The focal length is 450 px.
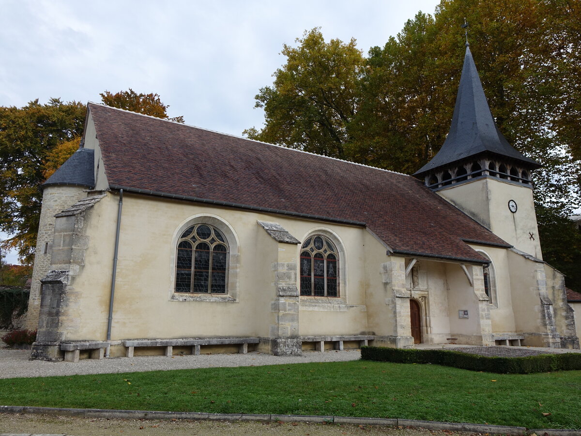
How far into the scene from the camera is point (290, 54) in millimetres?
30812

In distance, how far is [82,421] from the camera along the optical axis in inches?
218

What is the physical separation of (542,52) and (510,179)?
7.57m

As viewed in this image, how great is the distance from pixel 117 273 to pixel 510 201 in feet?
61.7

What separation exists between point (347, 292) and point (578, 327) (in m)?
13.7

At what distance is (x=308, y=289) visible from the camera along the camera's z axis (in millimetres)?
15461

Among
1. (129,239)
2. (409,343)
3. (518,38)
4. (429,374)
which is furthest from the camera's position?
(518,38)

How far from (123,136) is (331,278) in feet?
28.3

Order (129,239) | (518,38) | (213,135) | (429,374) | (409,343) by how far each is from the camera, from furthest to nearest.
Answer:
(518,38)
(213,135)
(409,343)
(129,239)
(429,374)

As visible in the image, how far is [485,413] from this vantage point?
5.88 meters

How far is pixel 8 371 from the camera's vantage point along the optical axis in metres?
8.83

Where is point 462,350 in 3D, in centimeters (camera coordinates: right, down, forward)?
(482, 371, 1262)

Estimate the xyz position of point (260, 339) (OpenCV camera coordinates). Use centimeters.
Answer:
(-89, 362, 1345)

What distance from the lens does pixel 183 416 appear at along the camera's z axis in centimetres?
561

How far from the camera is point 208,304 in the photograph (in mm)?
13195

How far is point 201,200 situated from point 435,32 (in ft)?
70.9

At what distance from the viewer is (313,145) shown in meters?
31.8

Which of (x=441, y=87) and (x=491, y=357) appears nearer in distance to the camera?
(x=491, y=357)

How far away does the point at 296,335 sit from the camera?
13023 millimetres

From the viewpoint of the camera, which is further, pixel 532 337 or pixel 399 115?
pixel 399 115

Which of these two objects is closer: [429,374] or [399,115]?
[429,374]

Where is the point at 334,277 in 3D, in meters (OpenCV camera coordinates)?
(1.56, 2.13, 16.08)

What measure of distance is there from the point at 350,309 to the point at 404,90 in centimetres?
1789
